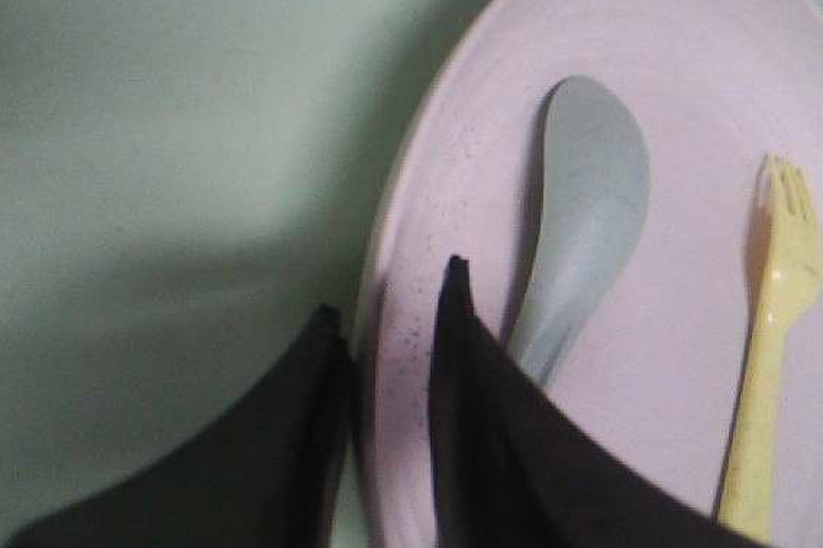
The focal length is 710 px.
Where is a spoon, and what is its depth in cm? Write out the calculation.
Pixel: (596, 155)
Edge pixels: (564, 357), (608, 91)
Size in the image = √((608 − 564)² + (357 − 91)²) = 270 px
Real size ≈ 7.2 cm
Depth = focal length × real size ÷ size in the image = 710 × 7.2 ÷ 270 = 18.9 cm
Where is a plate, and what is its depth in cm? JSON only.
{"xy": [730, 68], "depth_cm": 22.6}
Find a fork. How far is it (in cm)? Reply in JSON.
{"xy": [794, 267], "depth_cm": 22.9}
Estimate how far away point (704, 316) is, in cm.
22.0
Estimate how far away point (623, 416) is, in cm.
19.6
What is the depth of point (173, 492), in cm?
6.8
